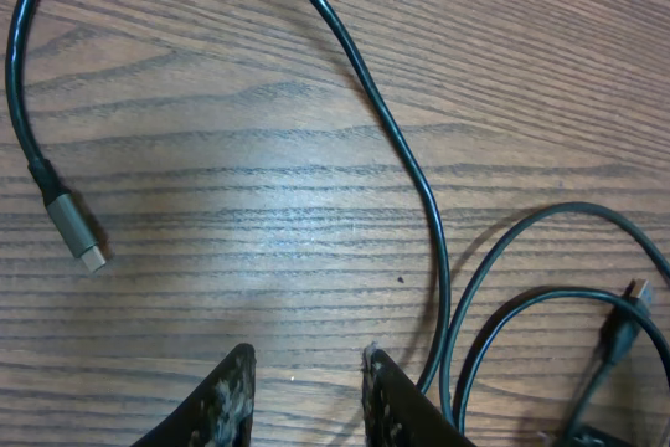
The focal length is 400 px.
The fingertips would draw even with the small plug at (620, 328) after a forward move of 9.5 centimetres.
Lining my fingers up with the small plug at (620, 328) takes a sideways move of 16.2 centimetres to the right.
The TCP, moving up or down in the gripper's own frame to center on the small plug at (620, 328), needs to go 7.0 centimetres down.
